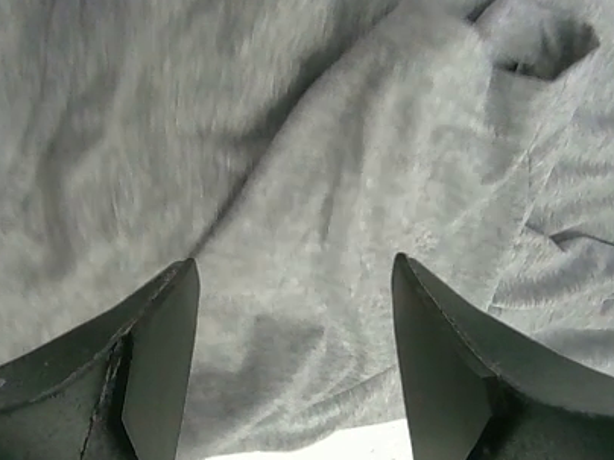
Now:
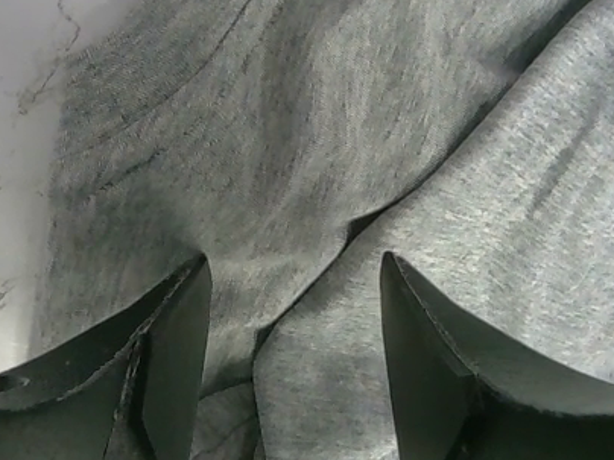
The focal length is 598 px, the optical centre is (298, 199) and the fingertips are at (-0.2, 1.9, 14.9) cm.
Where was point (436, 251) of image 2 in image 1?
[249, 286]
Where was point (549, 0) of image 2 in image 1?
[278, 90]
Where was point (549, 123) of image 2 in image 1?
[303, 182]
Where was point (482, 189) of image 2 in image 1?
[259, 240]
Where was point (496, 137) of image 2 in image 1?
[250, 204]
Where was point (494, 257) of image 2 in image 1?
[312, 278]
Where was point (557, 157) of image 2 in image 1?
[322, 203]
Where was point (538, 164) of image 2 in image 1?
[307, 212]
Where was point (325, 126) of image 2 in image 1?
[95, 230]
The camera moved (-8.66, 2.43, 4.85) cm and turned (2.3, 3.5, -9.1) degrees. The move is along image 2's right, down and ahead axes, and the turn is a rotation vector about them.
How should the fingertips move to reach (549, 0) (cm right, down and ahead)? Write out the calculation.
In image 1: (278, 90)
Lens distortion: small
With the camera's turn undone = (278, 90) rotated by (-2.3, -3.5, 9.1) degrees = (257, 110)
Disparity in x = 257 - 549 = -292 px
Pixels from centre = 257 - 298 = -41 px
Depth = (focal length * move right - pixels from centre * move ahead) / disparity = (598 * (-8.66) - (-41) * 4.85) / (-292) = (-5178.68 - (-198.85)) / (-292) = -4979.83 / (-292) = 17.1 cm
Right of the camera = (x - centre x) * depth / focal length = (549 - 298) * 17.1 / 598 = 7.2 cm
Down from the camera = (y - centre y) * depth / focal length = (0 - 199) * 17.1 / 598 = -5.7 cm
From the fingertips = (right, down, depth) - fingertips = (7.2, -5.7, 17.1) - (-0.2, 1.9, 14.9) = (7.4, -7.6, 2.2) cm
If I closed now, would that point be between the fingertips? no
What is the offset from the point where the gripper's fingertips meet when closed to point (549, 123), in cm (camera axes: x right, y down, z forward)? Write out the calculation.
In image 1: (303, 182)
Lens distortion: small
With the camera's turn undone = (303, 182) rotated by (-2.3, -3.5, 9.1) degrees = (267, 204)
Disparity in x = 267 - 549 = -282 px
Pixels from centre = 267 - 298 = -31 px
Depth = (focal length * move right - pixels from centre * move ahead) / disparity = (598 * (-8.66) - (-31) * 4.85) / (-282) = (-5178.68 - (-150.35)) / (-282) = -5028.33 / (-282) = 17.8 cm
Right of the camera = (x - centre x) * depth / focal length = (549 - 298) * 17.8 / 598 = 7.5 cm
Down from the camera = (y - centre y) * depth / focal length = (123 - 199) * 17.8 / 598 = -2.3 cm
From the fingertips = (right, down, depth) - fingertips = (7.5, -2.3, 17.8) - (-0.2, 1.9, 14.9) = (7.7, -4.2, 2.9) cm
If I closed now, would that point be between the fingertips? no
